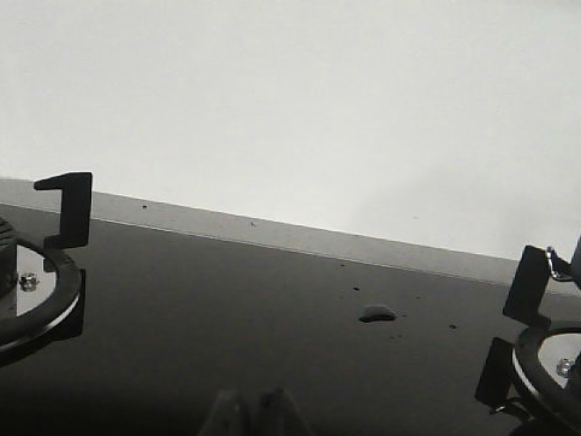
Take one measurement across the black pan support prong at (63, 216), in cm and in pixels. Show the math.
Physical span ≈ 5.0 cm
Endpoints: (63, 175), (63, 248)
Apparent span = 248 - 175 = 73 px
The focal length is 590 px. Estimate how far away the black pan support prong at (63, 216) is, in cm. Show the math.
Distance = focal length * physical span / apparent span = 590 * 5.0 / 73 = 40.4 cm
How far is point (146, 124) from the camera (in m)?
0.55
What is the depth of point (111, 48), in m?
0.52
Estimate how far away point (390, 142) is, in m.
0.55
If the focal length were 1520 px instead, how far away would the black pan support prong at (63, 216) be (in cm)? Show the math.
Distance = focal length * physical span / apparent span = 1520 * 5.0 / 73 = 104.1 cm
